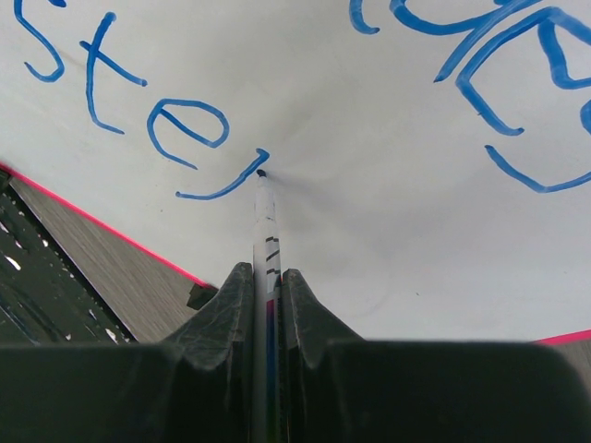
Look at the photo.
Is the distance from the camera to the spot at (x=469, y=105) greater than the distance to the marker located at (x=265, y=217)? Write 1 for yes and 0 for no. 0
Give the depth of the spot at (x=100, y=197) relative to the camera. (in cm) 24.1 centimeters
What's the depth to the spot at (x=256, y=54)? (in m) 0.140 meters
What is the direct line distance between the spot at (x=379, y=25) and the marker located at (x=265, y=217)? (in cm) 7.8 centimeters
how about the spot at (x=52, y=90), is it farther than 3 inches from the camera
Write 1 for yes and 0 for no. 1
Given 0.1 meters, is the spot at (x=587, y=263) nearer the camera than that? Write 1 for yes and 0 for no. 0
